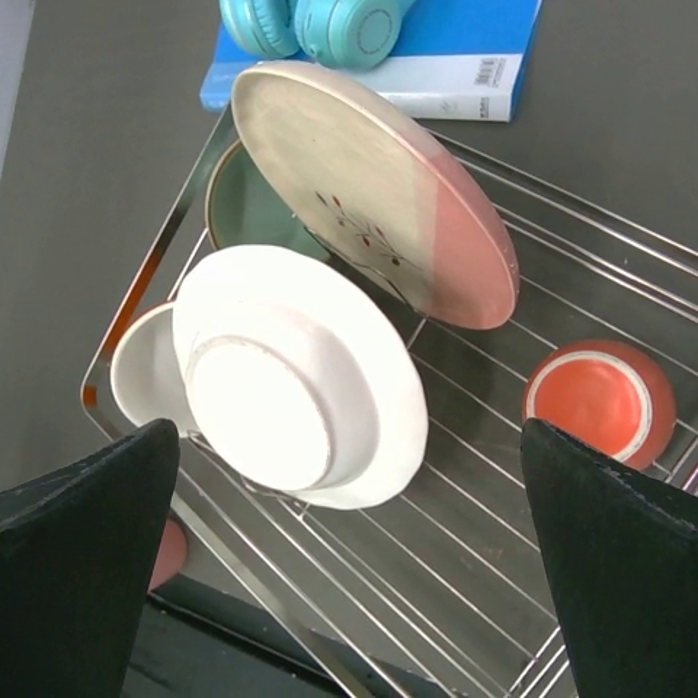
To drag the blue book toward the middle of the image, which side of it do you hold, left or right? left
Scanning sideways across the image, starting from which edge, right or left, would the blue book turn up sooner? right
